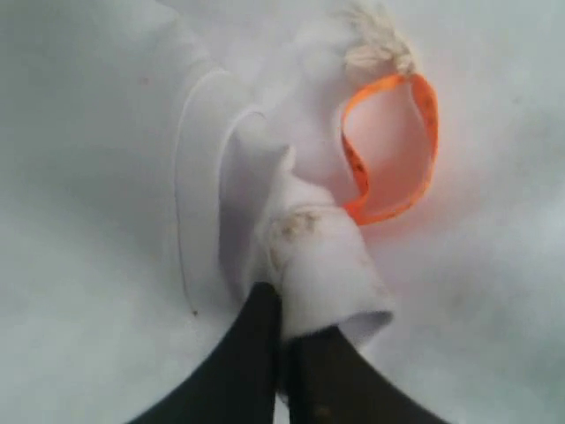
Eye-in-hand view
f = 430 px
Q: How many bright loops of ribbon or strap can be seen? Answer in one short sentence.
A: There is one bright loop.
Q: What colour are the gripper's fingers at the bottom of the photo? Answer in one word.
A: Black
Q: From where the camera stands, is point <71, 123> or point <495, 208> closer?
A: Point <495, 208>
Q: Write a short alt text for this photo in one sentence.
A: A dark gripper holds a piece of white fabric above a pale surface.
